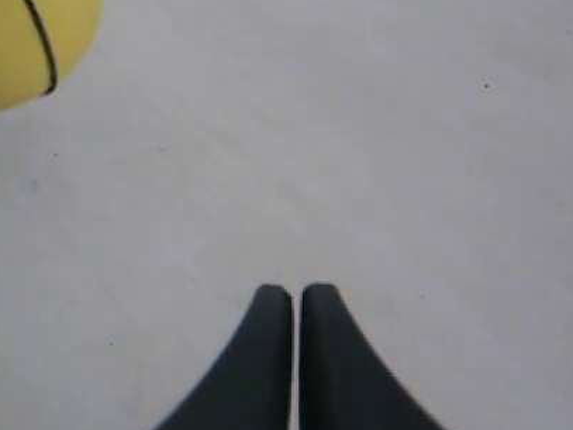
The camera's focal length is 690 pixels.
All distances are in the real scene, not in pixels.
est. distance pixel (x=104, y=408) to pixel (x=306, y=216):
4.8 inches
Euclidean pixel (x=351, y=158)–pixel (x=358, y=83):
2.8 inches
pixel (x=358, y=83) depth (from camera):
16.3 inches
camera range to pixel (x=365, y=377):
3.4 inches
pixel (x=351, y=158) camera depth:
14.3 inches
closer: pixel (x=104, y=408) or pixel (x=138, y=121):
Pixel (x=104, y=408)
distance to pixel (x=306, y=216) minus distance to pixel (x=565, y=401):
3.0 inches
